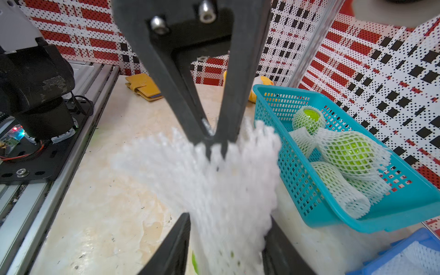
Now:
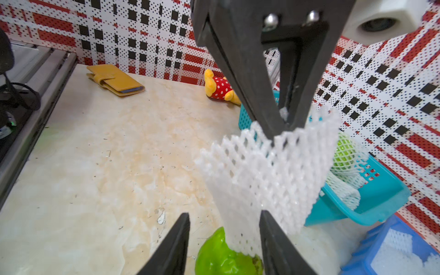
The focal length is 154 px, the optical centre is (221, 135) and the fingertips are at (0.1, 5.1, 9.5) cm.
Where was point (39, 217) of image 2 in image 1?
[91, 194]
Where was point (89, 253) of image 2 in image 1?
[120, 223]
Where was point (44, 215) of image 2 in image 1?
[93, 192]
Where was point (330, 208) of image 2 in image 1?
[330, 212]
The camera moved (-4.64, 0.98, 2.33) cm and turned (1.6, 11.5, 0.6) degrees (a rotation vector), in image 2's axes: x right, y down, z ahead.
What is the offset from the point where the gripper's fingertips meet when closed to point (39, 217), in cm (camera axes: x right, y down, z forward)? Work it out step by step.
In image 1: (91, 194)
Lens distortion: small, but non-square pixels can throw off triangulation
Depth by eye ~ 17.0 cm
Right of the camera ~ -20.1 cm
Down from the camera ~ 8.5 cm
From the fingertips = (right, down, depth) - fingertips = (-20.1, 8.5, 17.0) - (0.1, 5.1, 9.5) = (-20.2, 3.4, 7.5) cm
Between the fingers? no
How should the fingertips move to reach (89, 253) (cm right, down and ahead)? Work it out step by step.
In image 1: (120, 223)
Lens distortion: small
Without the rotation = (120, 223) rotated by (-1.6, -11.5, -0.6) degrees = (67, 247)
Parallax in x = 67 - 89 = -22 px
Pixels from centre = 67 - 221 = -154 px
Depth = (focal length * move right - pixels from centre * move ahead) / parallax = (154 * (-4.64) - (-154) * 2.33) / (-22) = (-714.56 - (-358.82)) / (-22) = -355.74 / (-22) = 16.2 cm
Right of the camera ~ -14.0 cm
Down from the camera ~ 11.6 cm
From the fingertips = (right, down, depth) - fingertips = (-14.0, 11.6, 16.2) - (0.1, 5.1, 9.5) = (-14.1, 6.5, 6.7) cm
Between the fingers? no
